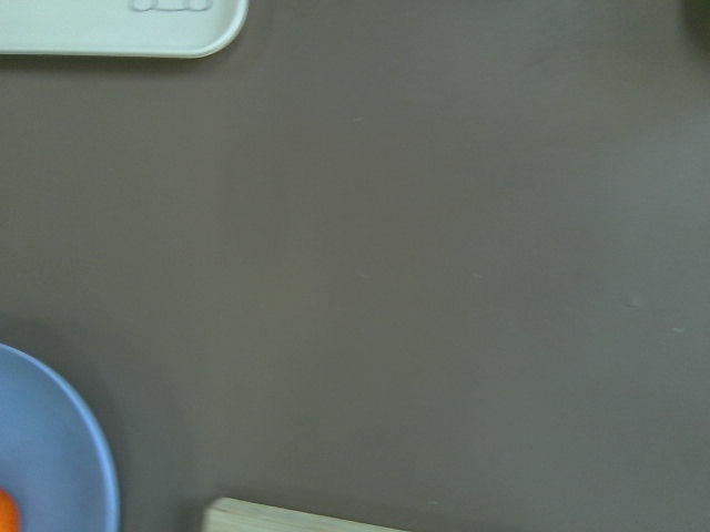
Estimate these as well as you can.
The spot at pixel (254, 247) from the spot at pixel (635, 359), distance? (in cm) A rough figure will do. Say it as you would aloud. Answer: Twenty-four centimetres.
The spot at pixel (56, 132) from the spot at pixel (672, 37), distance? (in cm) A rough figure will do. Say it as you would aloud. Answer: Forty centimetres.
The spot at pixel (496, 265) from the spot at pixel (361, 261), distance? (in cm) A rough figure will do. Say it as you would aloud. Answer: Eight centimetres.
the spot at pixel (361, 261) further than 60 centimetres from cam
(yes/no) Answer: No.
